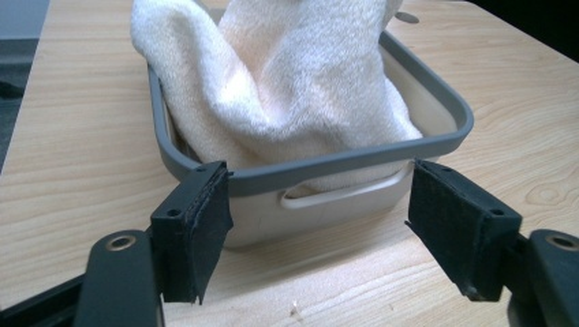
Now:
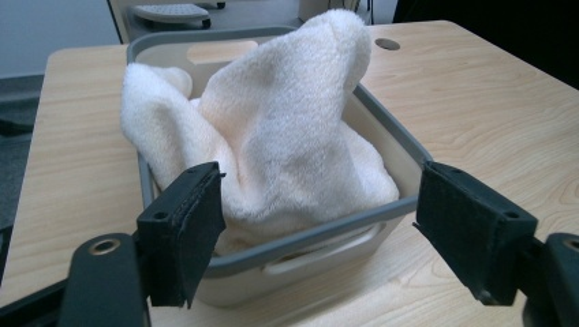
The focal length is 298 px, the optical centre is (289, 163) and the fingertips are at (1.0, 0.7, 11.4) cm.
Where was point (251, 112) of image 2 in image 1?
[276, 34]
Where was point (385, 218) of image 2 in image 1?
[419, 155]
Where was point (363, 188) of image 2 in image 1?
[395, 122]
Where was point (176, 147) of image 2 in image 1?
[192, 66]
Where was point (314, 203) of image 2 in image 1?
[346, 123]
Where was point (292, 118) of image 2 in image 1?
[328, 23]
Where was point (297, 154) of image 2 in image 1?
[331, 63]
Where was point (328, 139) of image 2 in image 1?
[367, 49]
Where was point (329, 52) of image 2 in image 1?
out of view
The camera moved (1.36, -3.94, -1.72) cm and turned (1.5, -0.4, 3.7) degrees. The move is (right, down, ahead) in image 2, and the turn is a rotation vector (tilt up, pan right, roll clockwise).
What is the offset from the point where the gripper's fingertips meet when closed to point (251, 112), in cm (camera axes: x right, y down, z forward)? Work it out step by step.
In image 1: (276, 34)
Lens distortion: small
With the camera's turn undone = (276, 34) rotated by (-1.5, 0.4, -3.7) degrees = (270, 44)
Disparity in y = 44 - 112 = -68 px
Pixels from centre = 44 - 163 = -119 px
Depth = (focal length · move down - pixels from centre · move ahead) / disparity = (298 · (-3.94) - (-119) · (-1.72)) / (-68) = (-1174.12 - 204.68) / (-68) = -1378.8 / (-68) = 20.3 cm
Right of the camera = (x - centre x) · depth / focal length = (251 - 289) · 20.3 / 298 = -2.6 cm
Down from the camera = (y - centre y) · depth / focal length = (112 - 163) · 20.3 / 298 = -3.5 cm
Offset = (right, down, depth) - fingertips = (-2.6, -3.5, 20.3) - (1.0, 0.7, 11.4) = (-3.6, -4.2, 8.9) cm
Between the fingers? no
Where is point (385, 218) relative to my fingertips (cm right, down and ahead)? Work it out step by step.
In image 1: (419, 155)
Lens distortion: small
With the camera's turn undone = (419, 155) rotated by (-1.5, 0.4, -3.7) degrees = (421, 154)
Disparity in y = 154 - 218 = -64 px
Pixels from centre = 154 - 163 = -9 px
Depth = (focal length · move down - pixels from centre · move ahead) / disparity = (298 · (-3.94) - (-9) · (-1.72)) / (-64) = (-1174.12 - 15.48) / (-64) = -1189.6 / (-64) = 18.6 cm
Right of the camera = (x - centre x) · depth / focal length = (385 - 289) · 18.6 / 298 = 6.0 cm
Down from the camera = (y - centre y) · depth / focal length = (218 - 163) · 18.6 / 298 = 3.4 cm
Offset = (right, down, depth) - fingertips = (6.0, 3.4, 18.6) - (1.0, 0.7, 11.4) = (5.0, 2.7, 7.2) cm
Between the fingers? no
